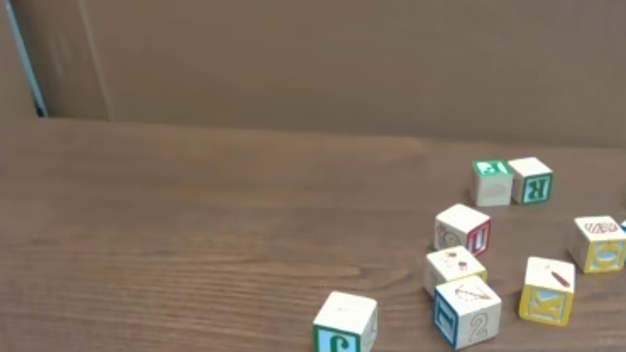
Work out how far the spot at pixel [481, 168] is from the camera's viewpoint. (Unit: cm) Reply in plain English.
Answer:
The spot at pixel [481, 168] has a depth from the camera of 47.1cm.
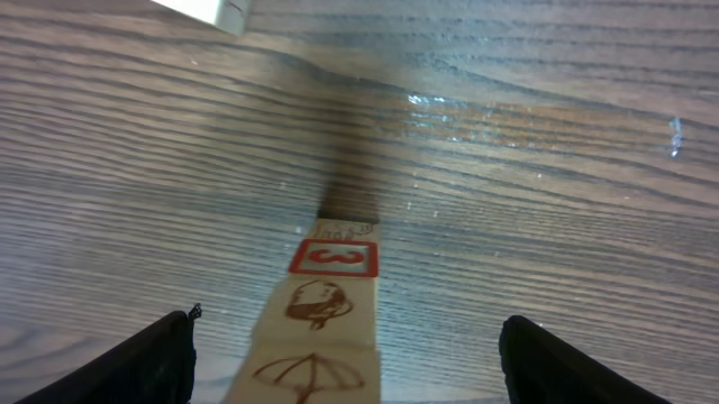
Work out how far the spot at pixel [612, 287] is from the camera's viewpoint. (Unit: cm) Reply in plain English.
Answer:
The spot at pixel [612, 287] has a depth from the camera of 17.6cm.
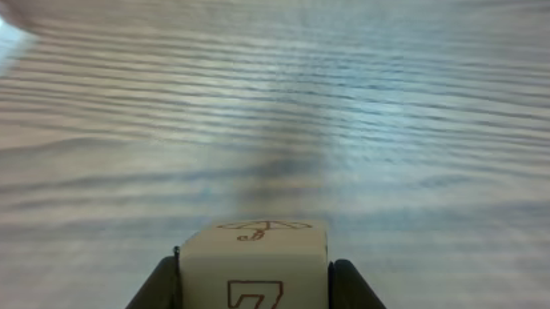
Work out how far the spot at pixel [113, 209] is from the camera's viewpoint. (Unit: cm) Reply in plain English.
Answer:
The spot at pixel [113, 209] has a depth from the camera of 20.6cm.
